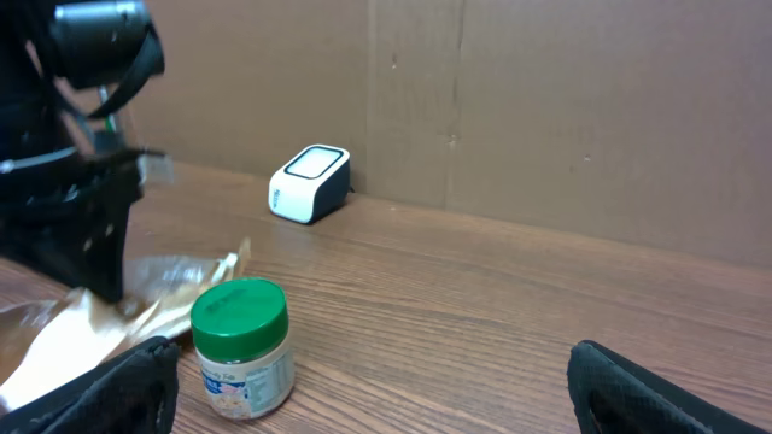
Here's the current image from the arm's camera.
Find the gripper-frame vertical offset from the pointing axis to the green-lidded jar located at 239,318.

You'd move 10.3 centimeters down.

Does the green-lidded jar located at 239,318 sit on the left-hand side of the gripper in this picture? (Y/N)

Y.

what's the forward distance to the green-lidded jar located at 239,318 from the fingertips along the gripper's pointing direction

Still 13.9 centimeters.

